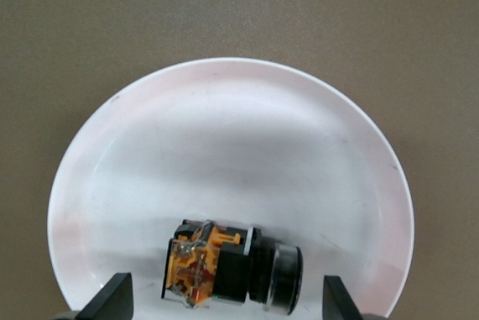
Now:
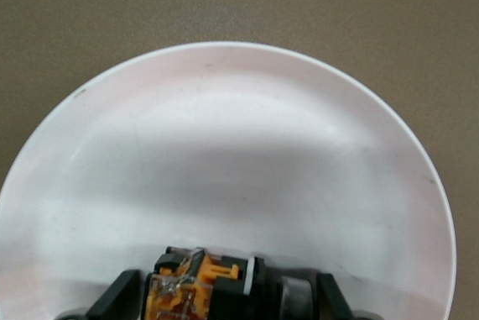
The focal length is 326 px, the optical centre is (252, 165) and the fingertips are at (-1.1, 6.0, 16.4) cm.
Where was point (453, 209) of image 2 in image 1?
[416, 190]
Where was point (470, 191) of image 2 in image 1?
[432, 175]
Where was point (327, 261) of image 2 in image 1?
[313, 232]
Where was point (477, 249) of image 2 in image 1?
[437, 224]
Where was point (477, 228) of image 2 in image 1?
[437, 206]
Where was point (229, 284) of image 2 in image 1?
[232, 247]
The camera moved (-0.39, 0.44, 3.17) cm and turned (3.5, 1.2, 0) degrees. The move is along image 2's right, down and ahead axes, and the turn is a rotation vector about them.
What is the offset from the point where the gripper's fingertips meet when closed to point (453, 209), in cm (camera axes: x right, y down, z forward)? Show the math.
Same point in image 1: (416, 190)
Lens distortion: small
Without the rotation = (416, 190) rotated by (-3.5, -1.2, 0) degrees = (409, 210)
Shift in x = 409 - 453 = -44 px
Pixels from centre = 409 - 252 = 157 px
Depth = (focal length * move right - pixels from centre * move ahead) / shift = (326 * (-0.39) - 157 * 3.17) / (-44) = (-127.14 - 497.69) / (-44) = -624.83 / (-44) = 14.2 cm
Right of the camera: about 8.9 cm
Down from the camera: about 2.0 cm
Offset = (right, down, depth) - fingertips = (8.9, 2.0, 14.2) - (-1.1, 6.0, 16.4) = (10.0, -4.0, -2.2) cm
Between the fingers? no
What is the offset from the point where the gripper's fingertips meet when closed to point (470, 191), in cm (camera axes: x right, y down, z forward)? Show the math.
Same point in image 1: (432, 175)
Lens distortion: small
Without the rotation = (432, 175) rotated by (-3.5, -1.2, 0) degrees = (424, 195)
Shift in x = 424 - 470 = -46 px
Pixels from centre = 424 - 252 = 172 px
Depth = (focal length * move right - pixels from centre * move ahead) / shift = (326 * (-0.39) - 172 * 3.17) / (-46) = (-127.14 - 545.24) / (-46) = -672.38 / (-46) = 14.6 cm
Right of the camera = (x - centre x) * depth / focal length = (470 - 252) * 14.6 / 326 = 9.8 cm
Down from the camera = (y - centre y) * depth / focal length = (191 - 165) * 14.6 / 326 = 1.2 cm
Offset = (right, down, depth) - fingertips = (9.8, 1.2, 14.6) - (-1.1, 6.0, 16.4) = (10.9, -4.8, -1.8) cm
Between the fingers? no
